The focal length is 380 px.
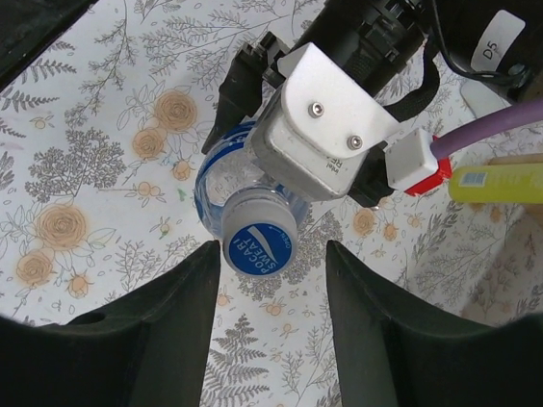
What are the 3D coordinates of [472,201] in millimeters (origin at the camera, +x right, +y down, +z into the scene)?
(248, -2, 462)

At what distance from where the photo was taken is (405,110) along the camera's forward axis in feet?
0.63

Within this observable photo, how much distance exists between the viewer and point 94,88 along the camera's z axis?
34.0 cm

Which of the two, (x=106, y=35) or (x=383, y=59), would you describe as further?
(x=106, y=35)

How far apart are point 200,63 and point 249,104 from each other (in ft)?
0.66

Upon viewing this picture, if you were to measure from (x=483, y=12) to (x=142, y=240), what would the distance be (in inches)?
12.36

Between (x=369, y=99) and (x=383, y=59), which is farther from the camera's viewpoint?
(x=383, y=59)

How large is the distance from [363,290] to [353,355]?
0.02m

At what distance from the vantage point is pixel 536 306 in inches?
21.26

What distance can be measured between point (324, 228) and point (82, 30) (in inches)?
11.99

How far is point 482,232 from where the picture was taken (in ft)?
1.64

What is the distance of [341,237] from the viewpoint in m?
0.43

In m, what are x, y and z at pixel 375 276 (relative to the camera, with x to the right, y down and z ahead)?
(0.029, 0.020, 0.105)

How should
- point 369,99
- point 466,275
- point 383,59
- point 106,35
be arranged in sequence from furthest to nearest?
point 466,275
point 106,35
point 383,59
point 369,99

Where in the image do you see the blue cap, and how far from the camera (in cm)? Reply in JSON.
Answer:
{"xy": [261, 239], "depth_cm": 14.5}

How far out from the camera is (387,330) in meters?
0.07

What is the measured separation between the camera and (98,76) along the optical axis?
341 mm

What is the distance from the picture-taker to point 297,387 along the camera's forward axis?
41.7 cm
